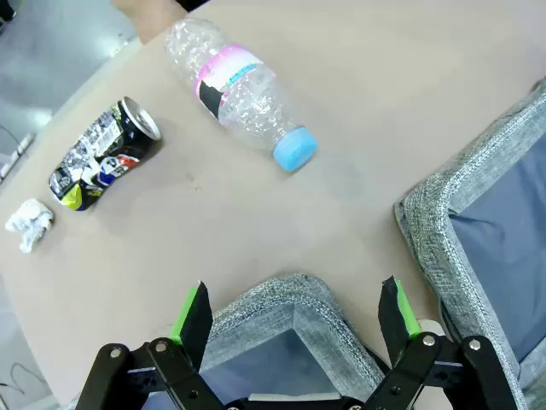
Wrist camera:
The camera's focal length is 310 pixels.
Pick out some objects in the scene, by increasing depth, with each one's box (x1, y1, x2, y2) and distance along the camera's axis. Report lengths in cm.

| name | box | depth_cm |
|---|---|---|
| gray fabric storage bin | [395, 80, 546, 409] | 21.1 |
| clear plastic bottle | [166, 18, 317, 172] | 21.3 |
| gray fabric storage bin | [143, 273, 384, 410] | 22.6 |
| crushed black can | [49, 97, 160, 211] | 22.7 |
| crumpled white tissue | [5, 198, 53, 253] | 27.0 |

